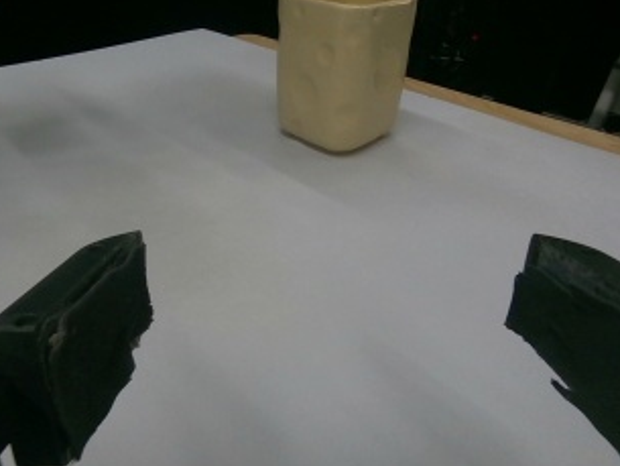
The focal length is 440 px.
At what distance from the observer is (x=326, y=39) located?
30.2 centimetres

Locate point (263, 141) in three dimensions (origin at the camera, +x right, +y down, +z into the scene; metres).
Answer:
(-0.040, -0.076, 0.367)

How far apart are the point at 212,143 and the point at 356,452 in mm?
268

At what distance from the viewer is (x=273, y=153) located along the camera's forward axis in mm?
351

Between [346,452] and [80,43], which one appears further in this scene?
[80,43]

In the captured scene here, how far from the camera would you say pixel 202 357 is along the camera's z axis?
7.70 inches

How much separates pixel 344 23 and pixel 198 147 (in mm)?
147

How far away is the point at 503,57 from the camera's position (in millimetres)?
1696

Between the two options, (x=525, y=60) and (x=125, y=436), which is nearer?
(x=125, y=436)

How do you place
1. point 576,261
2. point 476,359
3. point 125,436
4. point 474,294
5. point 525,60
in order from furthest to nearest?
point 525,60 > point 474,294 > point 476,359 > point 125,436 > point 576,261

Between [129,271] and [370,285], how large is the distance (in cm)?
17.1

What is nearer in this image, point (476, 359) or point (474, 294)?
point (476, 359)

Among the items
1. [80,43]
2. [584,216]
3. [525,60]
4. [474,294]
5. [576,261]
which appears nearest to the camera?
[576,261]

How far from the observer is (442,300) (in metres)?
0.233

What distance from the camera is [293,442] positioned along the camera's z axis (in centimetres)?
16.8

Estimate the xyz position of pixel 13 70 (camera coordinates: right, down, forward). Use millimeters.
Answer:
(-342, -187, 485)

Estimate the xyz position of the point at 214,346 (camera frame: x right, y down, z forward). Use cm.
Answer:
(-4.4, 5.2, 20.1)

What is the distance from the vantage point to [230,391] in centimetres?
18.3

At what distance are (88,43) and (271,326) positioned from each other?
3.865 feet

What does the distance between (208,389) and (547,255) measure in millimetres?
145

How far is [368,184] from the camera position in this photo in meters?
0.321

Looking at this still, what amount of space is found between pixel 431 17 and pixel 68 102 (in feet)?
5.229

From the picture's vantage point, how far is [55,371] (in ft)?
0.198
